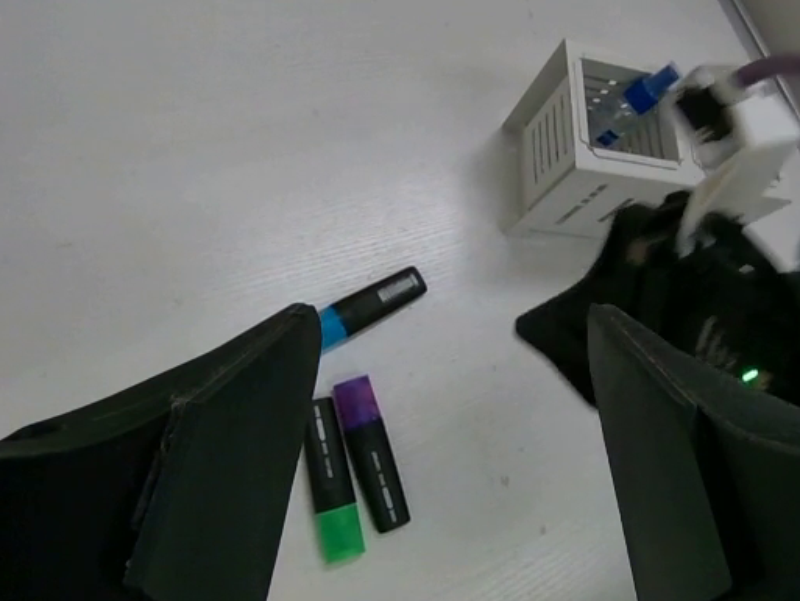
Operator: To push the blue cap at (x=646, y=91) off the nearer of the photo's left and right edges, which side of it do I poke, left or right?
Robot: Left.
Operator: Panning which way, right or left, would carry the blue cap at (x=646, y=91) out of view before it ever reaches the centre?
Robot: Left.
